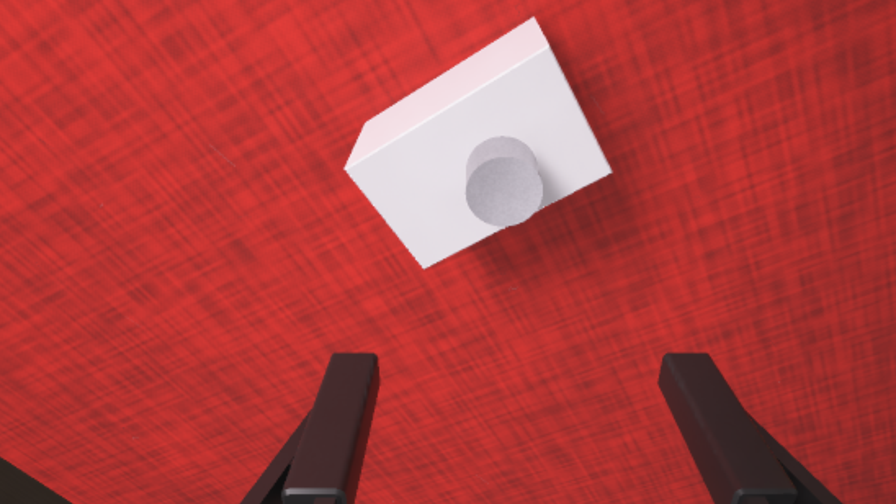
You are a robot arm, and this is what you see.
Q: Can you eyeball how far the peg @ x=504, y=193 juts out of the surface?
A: 1.4 centimetres
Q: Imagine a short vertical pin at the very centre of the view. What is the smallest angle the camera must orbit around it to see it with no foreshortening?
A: 57 deg
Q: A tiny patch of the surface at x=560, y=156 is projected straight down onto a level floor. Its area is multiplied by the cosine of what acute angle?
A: 0 deg
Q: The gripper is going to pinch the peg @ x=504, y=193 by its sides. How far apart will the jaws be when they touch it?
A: 2.0 centimetres
